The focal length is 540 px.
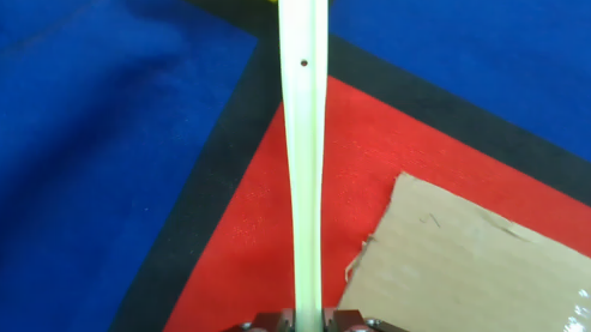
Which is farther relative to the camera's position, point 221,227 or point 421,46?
point 221,227

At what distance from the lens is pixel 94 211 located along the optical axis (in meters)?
0.313

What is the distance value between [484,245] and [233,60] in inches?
6.65

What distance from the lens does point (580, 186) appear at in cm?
28.1

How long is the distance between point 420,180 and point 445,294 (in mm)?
64

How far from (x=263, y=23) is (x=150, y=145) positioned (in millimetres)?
92

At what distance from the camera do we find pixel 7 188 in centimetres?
31.2

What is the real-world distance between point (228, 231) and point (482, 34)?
0.174 m

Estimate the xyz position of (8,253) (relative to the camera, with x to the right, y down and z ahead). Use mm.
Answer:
(-164, 50, 319)

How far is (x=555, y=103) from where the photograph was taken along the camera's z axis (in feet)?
0.916

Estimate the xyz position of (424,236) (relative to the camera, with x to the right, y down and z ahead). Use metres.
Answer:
(0.070, 0.038, 0.291)

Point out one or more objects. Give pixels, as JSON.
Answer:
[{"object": "handle", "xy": [301, 138]}]

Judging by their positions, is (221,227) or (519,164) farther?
(221,227)

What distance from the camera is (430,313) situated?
29.4 cm

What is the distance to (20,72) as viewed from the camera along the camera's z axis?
0.990 feet

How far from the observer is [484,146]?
11.22 inches

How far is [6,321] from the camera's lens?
1.064ft
